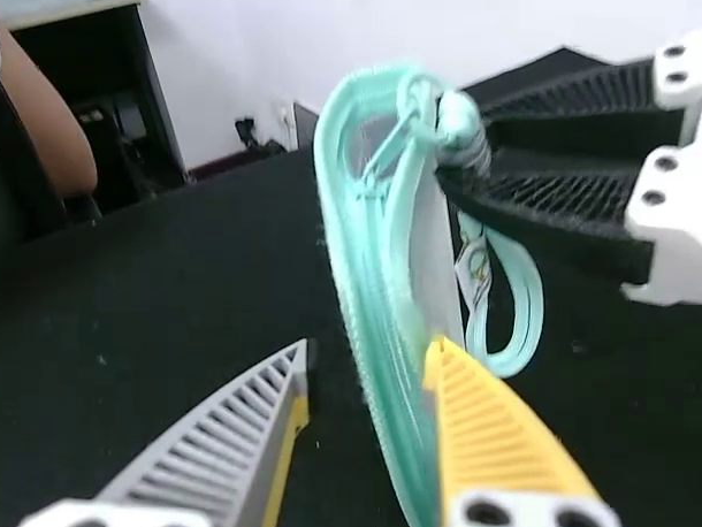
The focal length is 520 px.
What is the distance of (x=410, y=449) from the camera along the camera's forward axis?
0.451 feet

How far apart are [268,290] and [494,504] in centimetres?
33.7

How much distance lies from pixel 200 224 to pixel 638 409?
0.361 metres

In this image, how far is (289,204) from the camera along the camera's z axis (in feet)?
1.592

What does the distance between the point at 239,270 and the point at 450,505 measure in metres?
0.360

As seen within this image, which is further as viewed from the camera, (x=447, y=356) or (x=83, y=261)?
(x=83, y=261)

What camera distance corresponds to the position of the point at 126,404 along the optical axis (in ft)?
1.091

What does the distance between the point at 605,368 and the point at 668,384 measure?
0.035 metres

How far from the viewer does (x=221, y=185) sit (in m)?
0.510

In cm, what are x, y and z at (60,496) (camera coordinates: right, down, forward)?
(-16.3, 13.0, 29.0)

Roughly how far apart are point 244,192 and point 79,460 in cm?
27.4

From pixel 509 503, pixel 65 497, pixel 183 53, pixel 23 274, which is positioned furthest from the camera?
pixel 183 53

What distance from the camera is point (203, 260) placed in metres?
0.430

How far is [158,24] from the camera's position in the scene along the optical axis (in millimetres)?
1723

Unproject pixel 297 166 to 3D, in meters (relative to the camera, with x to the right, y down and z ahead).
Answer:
(-0.055, -0.100, 0.535)

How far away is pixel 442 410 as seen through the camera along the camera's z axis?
0.102 m

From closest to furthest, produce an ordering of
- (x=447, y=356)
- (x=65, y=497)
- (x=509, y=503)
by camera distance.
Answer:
1. (x=509, y=503)
2. (x=447, y=356)
3. (x=65, y=497)

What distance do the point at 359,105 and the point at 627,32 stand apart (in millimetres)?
733

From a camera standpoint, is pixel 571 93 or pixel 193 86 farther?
pixel 193 86

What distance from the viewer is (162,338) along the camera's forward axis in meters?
0.371

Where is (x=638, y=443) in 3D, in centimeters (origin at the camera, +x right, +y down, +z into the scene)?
(16.2, 10.1, 30.0)

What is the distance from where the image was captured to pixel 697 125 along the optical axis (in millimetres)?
148

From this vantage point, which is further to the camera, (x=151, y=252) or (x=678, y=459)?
(x=151, y=252)
